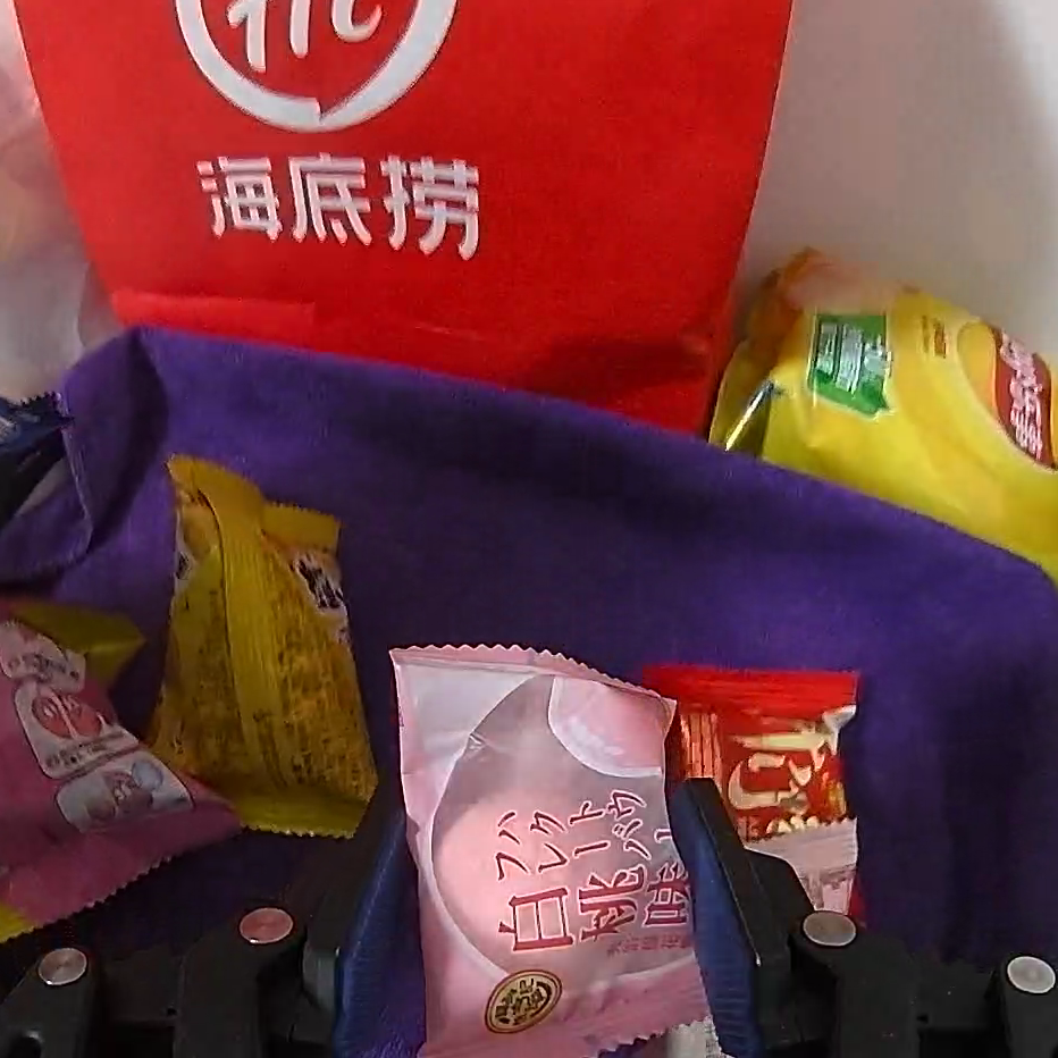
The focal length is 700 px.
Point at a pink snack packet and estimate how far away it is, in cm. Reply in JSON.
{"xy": [555, 891], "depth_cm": 9.2}
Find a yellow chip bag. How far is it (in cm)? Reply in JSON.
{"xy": [259, 712], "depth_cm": 13.8}
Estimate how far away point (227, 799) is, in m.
0.145
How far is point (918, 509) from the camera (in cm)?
18.4
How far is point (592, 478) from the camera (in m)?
0.193
